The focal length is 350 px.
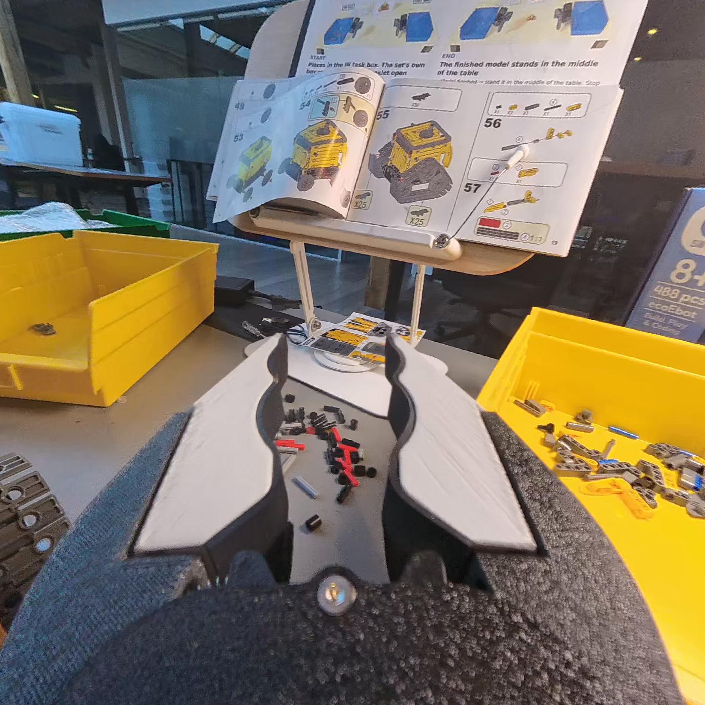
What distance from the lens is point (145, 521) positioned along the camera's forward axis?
0.062 meters

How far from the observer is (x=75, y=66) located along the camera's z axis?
5081 mm

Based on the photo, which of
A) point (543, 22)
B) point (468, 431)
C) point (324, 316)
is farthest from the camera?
point (324, 316)

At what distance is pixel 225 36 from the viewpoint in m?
4.342

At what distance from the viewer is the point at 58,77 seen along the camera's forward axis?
508.6 cm

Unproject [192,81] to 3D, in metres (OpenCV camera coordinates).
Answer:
(-2.068, -3.466, 4.577)

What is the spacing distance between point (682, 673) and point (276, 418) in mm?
178

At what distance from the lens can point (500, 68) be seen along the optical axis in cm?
30.2

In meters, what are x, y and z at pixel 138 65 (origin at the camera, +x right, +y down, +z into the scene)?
(-2.954, -3.941, 4.900)

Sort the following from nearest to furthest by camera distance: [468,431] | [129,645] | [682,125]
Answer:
1. [129,645]
2. [468,431]
3. [682,125]

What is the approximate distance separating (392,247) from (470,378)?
0.679 feet

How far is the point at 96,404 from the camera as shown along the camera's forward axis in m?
0.299

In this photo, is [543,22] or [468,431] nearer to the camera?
[468,431]

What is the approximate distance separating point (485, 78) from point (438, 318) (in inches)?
97.58

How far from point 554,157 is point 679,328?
220 mm

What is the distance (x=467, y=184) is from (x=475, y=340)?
2.023m

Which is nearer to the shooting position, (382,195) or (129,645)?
(129,645)

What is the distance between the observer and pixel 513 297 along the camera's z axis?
1971 mm

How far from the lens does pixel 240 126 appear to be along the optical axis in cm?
38.4

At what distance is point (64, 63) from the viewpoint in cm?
507.0

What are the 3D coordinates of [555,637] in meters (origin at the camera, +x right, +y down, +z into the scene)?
(0.028, 0.039, 0.046)

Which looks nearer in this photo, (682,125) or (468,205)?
(468,205)

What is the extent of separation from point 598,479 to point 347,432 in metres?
0.209
